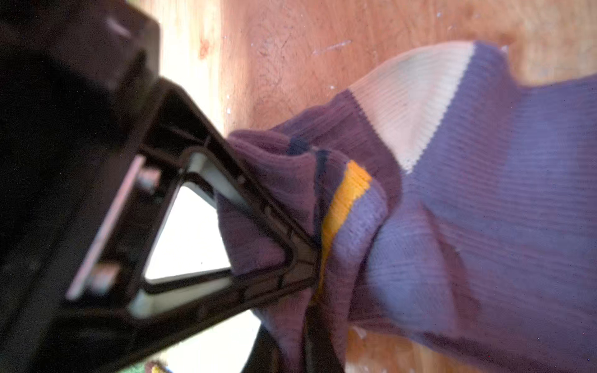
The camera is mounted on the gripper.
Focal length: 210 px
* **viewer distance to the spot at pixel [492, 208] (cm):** 7.2
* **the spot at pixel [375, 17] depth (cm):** 10.5
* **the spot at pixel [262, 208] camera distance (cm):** 7.4
